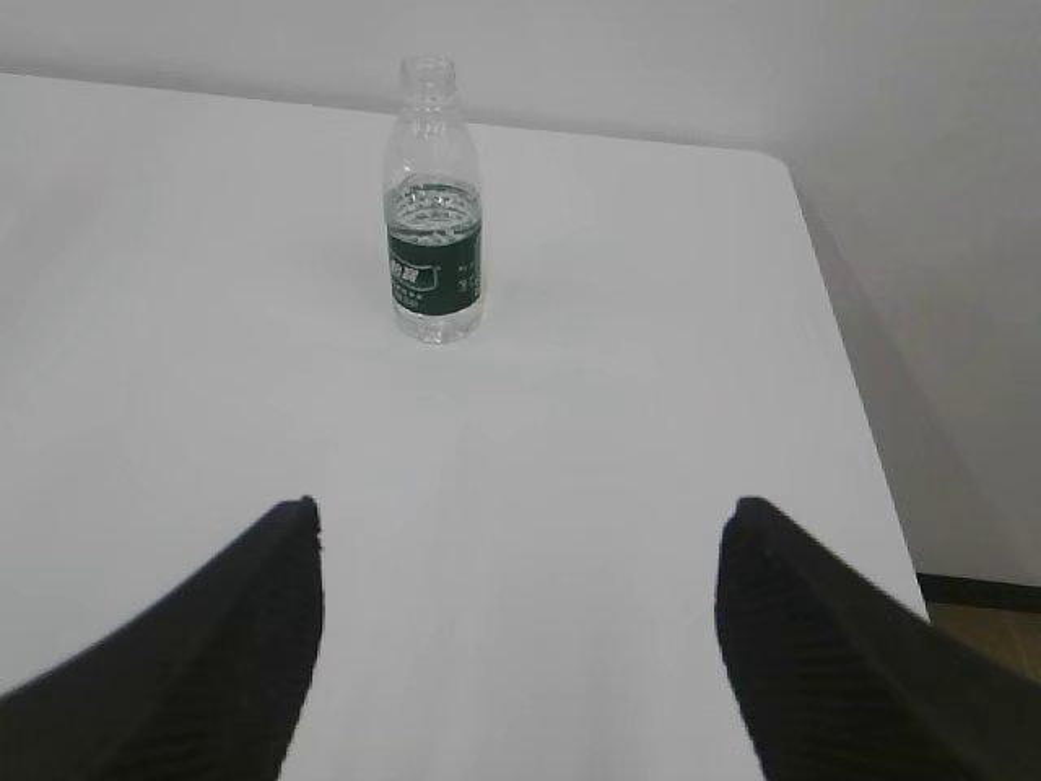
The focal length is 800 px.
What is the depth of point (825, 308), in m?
0.580
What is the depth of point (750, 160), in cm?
72.2
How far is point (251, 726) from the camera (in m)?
0.091
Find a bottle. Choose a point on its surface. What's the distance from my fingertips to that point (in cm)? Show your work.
Where the fingertips would meet: at (516, 528), depth ≈ 12.1 cm
Bottle: at (431, 178), depth ≈ 45.4 cm
Forward = object depth - fingertip depth = 45.4 - 12.1 = 33.3 cm
Right of the fingertips ≈ -5.2 cm
Down from the fingertips ≈ -12.9 cm
Total distance = √(forward² + right² + down²) = √(33.3² + (-5.2)² + (-12.9)²) = 36.1 cm
